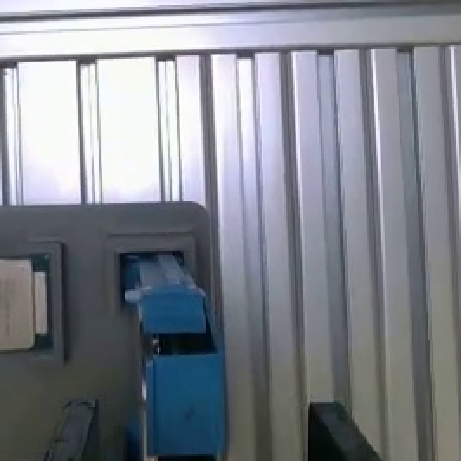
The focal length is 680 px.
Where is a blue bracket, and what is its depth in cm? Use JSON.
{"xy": [182, 371], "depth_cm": 17.4}
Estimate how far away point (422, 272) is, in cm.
33.5
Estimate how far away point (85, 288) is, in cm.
32.4
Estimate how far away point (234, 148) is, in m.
0.34
